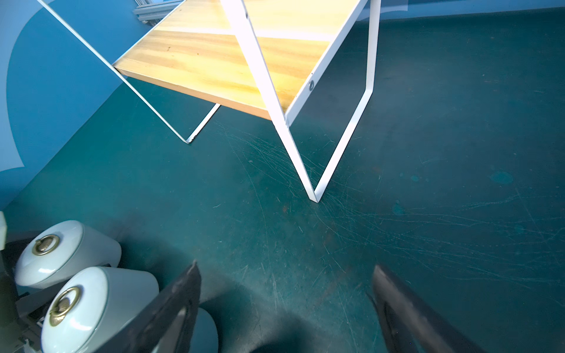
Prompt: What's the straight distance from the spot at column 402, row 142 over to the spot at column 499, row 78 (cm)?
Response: My estimate is 16.6 cm.

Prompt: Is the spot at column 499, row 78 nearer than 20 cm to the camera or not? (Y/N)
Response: N.

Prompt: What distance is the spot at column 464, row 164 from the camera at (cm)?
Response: Depth: 24.3 cm.

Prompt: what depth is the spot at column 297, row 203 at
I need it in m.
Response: About 0.280 m.

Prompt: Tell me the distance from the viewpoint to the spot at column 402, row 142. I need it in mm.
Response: It's about 278 mm away.

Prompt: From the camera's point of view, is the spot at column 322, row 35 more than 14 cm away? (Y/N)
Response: Y.

